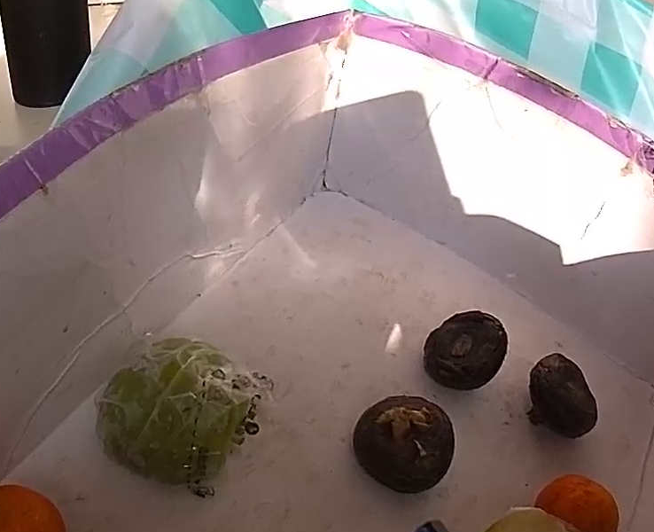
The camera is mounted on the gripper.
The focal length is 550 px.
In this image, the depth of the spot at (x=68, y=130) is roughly 155 mm.
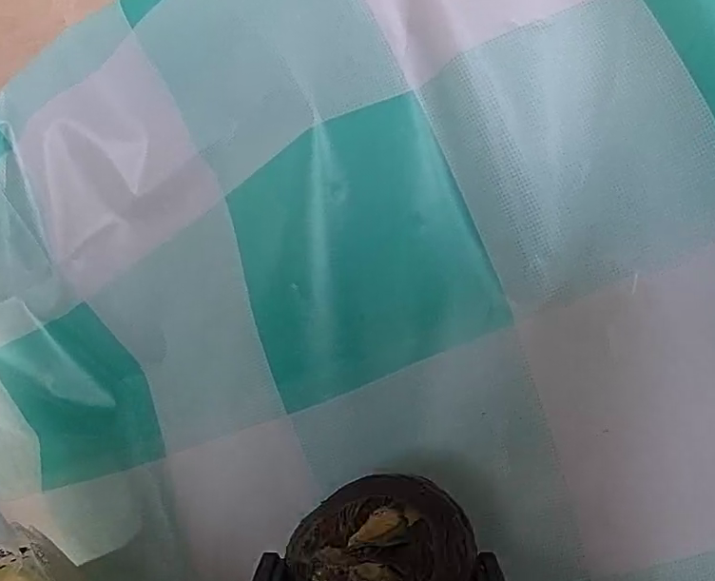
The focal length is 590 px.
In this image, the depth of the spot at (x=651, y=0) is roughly 95 mm.
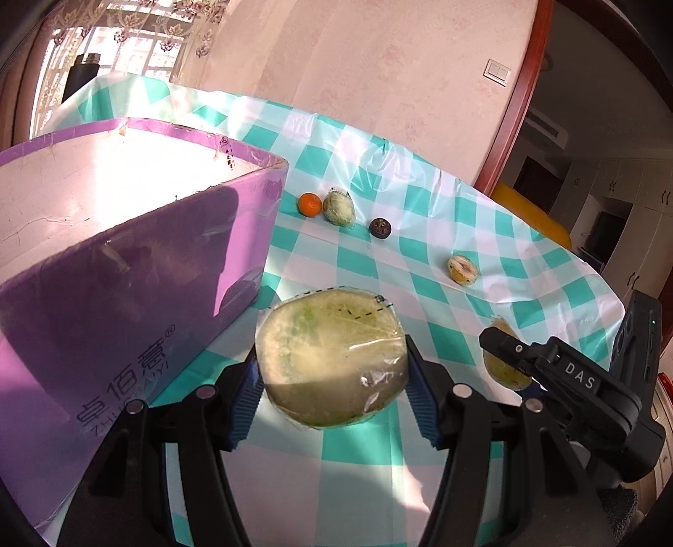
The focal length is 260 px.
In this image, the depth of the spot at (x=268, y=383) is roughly 94 mm.
